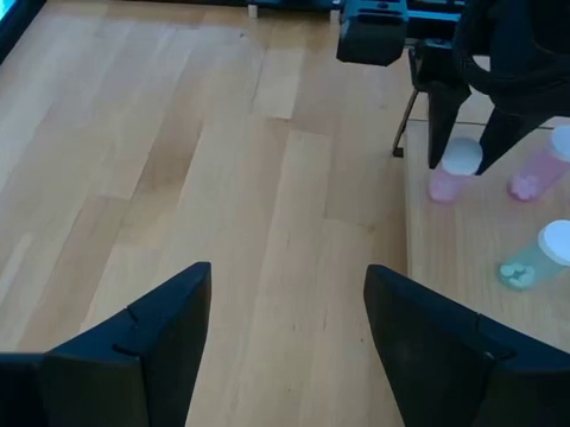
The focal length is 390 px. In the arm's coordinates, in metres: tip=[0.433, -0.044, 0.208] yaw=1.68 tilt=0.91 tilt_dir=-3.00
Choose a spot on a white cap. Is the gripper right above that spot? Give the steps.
White cap: pixel (567, 242)
Spot straight below the gripper: (281, 392)
Error right in the image ≈ 0.166 m
Error up in the image ≈ 0.062 m
Image right, in the arm's axes = (cos(yaw), sin(yaw)) = (cos(1.68), sin(1.68)) = (-0.109, 0.994)
Image up, in the arm's axes = (-sin(yaw), cos(yaw)) = (-0.994, -0.109)
Move = error right × image right + error up × image up = 0.166 × (-0.109, 0.994) + 0.062 × (-0.994, -0.109) = (-0.080, 0.158) m
Target = tip + move = (0.433, -0.044) + (-0.080, 0.158) = (0.353, 0.114) m
Length of the move = √((-0.080)² + 0.158²) = 0.177 m
Lined up (within 0.02 m)? 0.177 ≥ 0.02, so no
